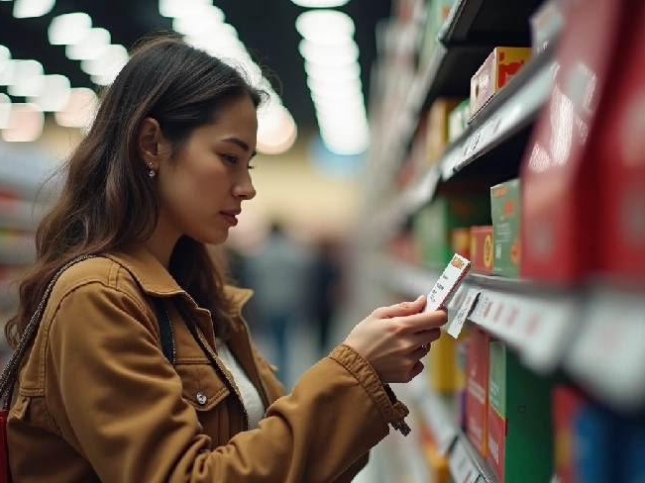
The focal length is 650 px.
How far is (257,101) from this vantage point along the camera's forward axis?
162 cm

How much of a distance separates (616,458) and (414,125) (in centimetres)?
225

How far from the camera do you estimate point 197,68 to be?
1400 millimetres

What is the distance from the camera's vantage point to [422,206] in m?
2.54

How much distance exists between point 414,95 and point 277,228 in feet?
14.6

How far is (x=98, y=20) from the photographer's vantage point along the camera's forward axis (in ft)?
20.2

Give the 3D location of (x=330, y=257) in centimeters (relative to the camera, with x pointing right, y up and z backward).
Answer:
(10, -21, -839)

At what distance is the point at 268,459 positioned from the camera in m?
1.09

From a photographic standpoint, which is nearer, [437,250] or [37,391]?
[37,391]

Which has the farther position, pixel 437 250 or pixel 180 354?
pixel 437 250

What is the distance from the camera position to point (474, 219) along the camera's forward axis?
2089 mm

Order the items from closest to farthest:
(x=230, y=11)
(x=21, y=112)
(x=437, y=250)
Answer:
(x=437, y=250), (x=230, y=11), (x=21, y=112)

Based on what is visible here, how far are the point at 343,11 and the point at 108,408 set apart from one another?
5.45 m

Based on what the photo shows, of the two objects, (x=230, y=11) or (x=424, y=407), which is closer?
(x=424, y=407)

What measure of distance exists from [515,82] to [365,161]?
12348 millimetres

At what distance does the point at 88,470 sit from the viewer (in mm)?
1198

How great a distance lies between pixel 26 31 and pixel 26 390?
6.08 meters

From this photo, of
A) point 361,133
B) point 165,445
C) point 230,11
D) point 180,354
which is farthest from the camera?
point 361,133

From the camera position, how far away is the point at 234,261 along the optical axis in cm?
240

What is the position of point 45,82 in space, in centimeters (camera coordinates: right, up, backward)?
(-351, 201, -820)

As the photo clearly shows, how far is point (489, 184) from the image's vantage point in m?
2.04

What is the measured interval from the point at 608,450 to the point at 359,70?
7.56 metres

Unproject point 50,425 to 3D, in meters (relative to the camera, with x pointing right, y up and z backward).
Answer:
(-0.48, -0.33, -1.15)
